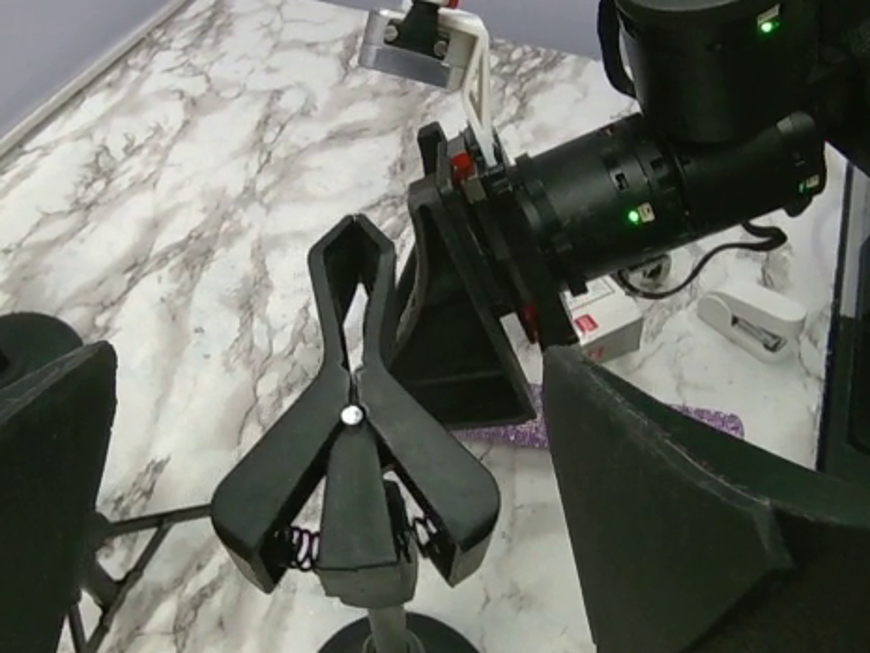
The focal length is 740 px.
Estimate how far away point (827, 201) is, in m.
0.603
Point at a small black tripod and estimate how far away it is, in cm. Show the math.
Position in the image: (352, 429)
Edge pixels: (228, 550), (463, 447)
Span in the image = √((463 - 228)² + (550 - 447)²) = 257 px
Real span ≈ 4.5 cm
Depth = focal length · real span / span in the image = 740 · 4.5 / 257 = 13.0 cm
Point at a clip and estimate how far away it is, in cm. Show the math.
Position in the image: (753, 317)
Edge pixels: (736, 344), (764, 288)
Span in the image = √((764 - 736)² + (344 - 288)²) = 63 px
Real span ≈ 4.3 cm
Depth = focal length · real span / span in the image = 740 · 4.3 / 63 = 50.5 cm
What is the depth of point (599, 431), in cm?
11.1
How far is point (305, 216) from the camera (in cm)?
62.3
